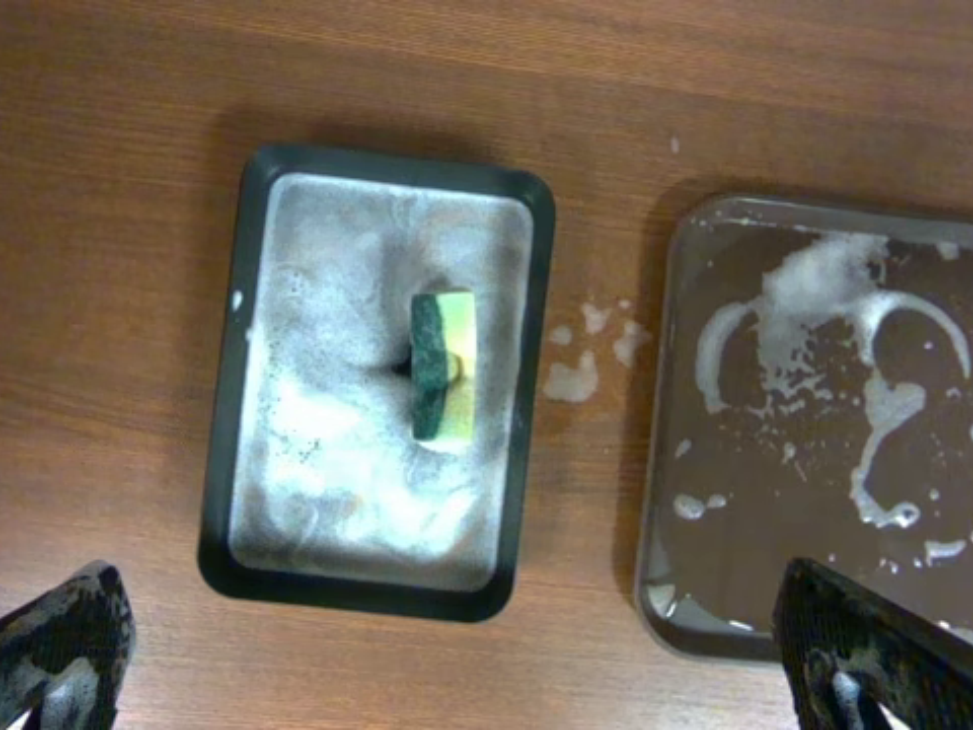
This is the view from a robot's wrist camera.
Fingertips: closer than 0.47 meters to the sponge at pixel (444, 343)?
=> Yep.
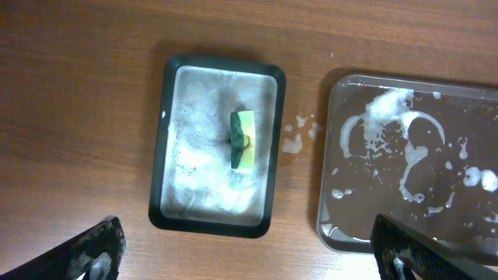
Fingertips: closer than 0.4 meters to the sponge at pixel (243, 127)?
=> Yep.
